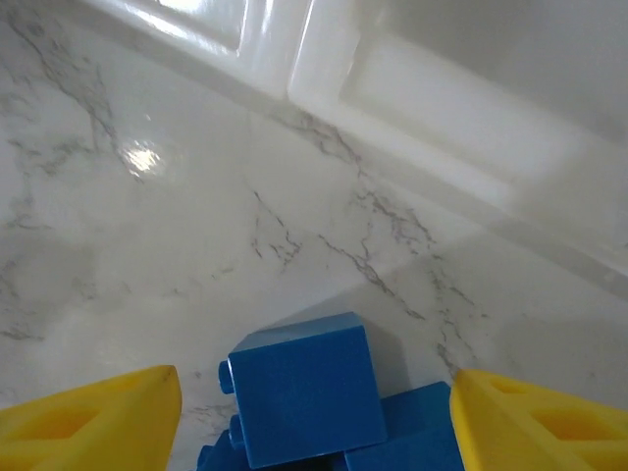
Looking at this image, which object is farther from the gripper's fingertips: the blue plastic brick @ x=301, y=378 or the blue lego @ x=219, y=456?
The blue lego.
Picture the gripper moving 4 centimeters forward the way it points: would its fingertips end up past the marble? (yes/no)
No.
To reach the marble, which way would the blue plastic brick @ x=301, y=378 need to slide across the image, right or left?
Left.
